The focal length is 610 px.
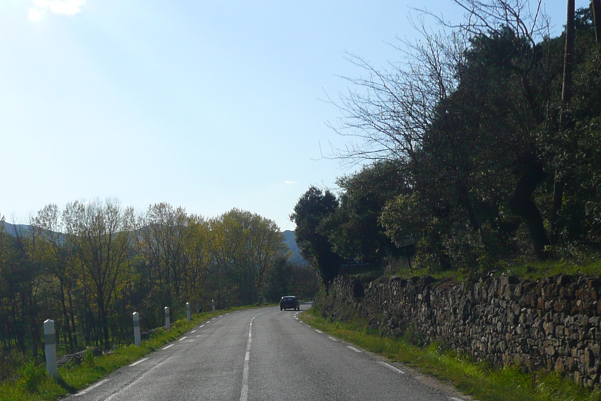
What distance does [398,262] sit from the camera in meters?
30.4

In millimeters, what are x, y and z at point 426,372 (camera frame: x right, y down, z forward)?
(2371, 3230, 11409)

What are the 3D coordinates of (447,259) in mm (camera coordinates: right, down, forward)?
(5032, 2011, 20841)

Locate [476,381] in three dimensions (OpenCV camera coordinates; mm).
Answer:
(2905, 2980, 9978)

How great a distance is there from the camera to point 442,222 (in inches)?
756

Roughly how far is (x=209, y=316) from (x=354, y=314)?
23033mm

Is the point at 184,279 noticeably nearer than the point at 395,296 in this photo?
No

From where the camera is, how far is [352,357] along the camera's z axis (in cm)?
1458

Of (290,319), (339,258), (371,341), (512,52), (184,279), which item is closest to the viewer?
(512,52)

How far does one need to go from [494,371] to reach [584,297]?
3.24m

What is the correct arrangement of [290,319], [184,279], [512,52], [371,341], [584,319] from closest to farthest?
1. [584,319]
2. [512,52]
3. [371,341]
4. [290,319]
5. [184,279]

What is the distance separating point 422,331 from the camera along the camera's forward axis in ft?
54.8

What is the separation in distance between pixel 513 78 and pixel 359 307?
14927mm

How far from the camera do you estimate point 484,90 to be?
15.5 metres

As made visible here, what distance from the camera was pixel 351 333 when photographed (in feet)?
74.3

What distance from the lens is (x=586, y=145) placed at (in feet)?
35.1

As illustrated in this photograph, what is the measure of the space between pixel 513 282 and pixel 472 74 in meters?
6.77

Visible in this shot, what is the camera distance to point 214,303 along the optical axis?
2460 inches

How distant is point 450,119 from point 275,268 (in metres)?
63.7

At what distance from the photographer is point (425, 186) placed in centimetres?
1738

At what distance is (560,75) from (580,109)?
108 inches

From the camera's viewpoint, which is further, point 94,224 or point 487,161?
point 94,224
